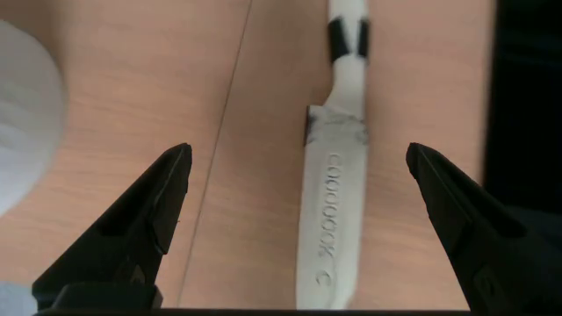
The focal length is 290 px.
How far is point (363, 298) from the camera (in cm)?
19.5
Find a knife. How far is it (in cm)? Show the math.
Position in the image: (338, 219)
Opposite edges: (305, 152), (366, 157)
Span in pixels = √((366 − 305)² + (157 − 152)²) = 61 px
Real span ≈ 4.5 cm
Distance = focal length × real span ÷ span in pixels = 290 × 4.5 ÷ 61 = 21.4 cm
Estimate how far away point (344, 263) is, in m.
0.192
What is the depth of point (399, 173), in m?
0.214
